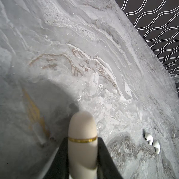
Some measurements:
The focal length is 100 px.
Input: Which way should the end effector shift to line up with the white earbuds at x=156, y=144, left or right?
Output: right
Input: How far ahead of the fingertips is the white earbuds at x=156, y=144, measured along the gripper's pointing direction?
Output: 0.092 metres
